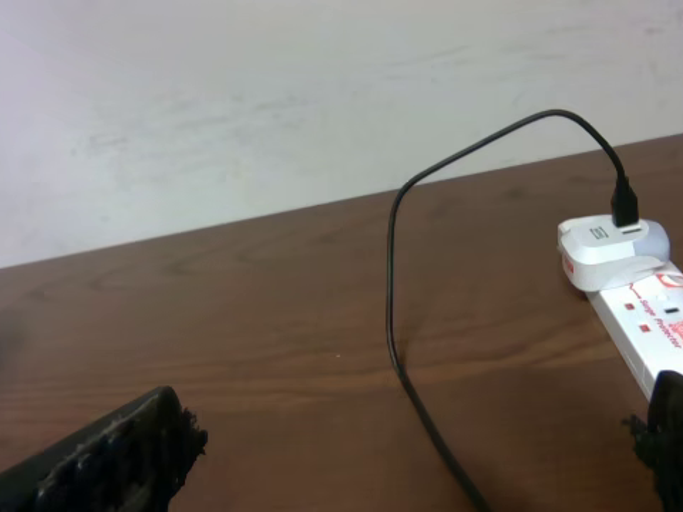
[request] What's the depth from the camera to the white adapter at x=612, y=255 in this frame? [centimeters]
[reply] About 31.6 cm from the camera.
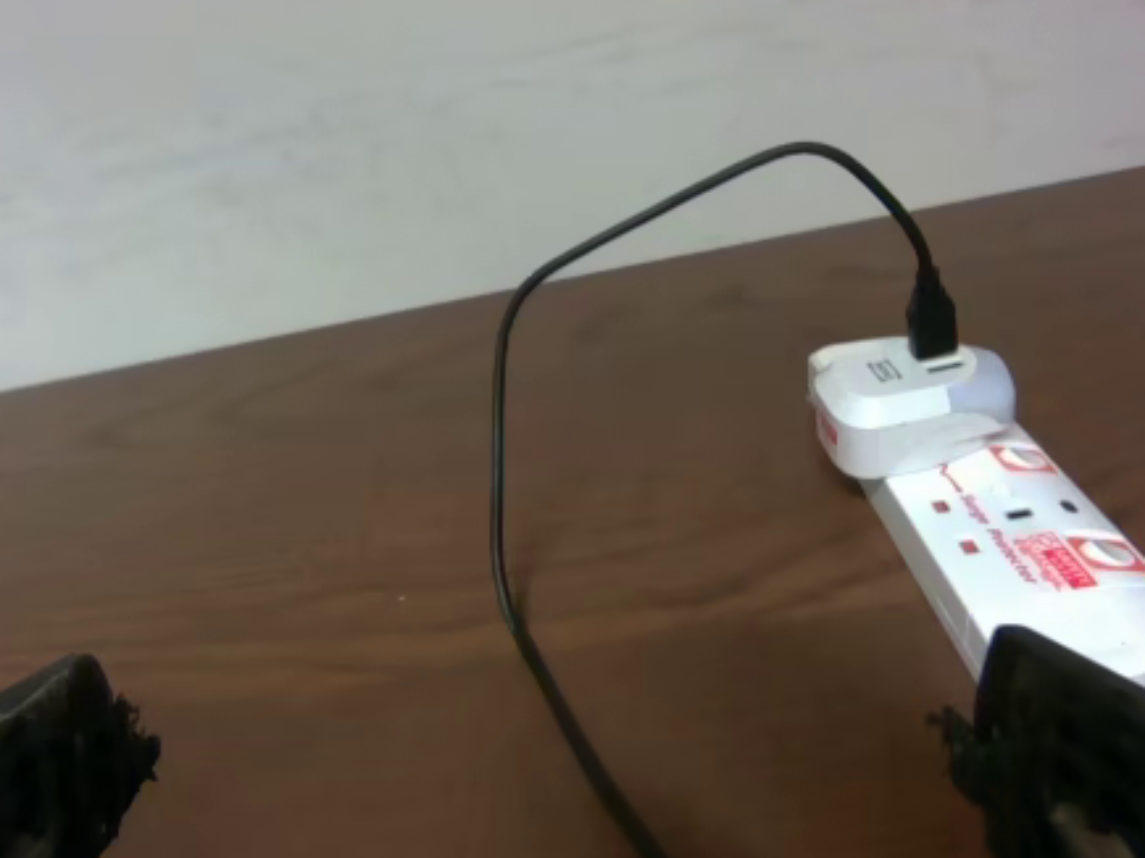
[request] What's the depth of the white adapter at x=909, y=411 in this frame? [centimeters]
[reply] About 31.6 cm from the camera.
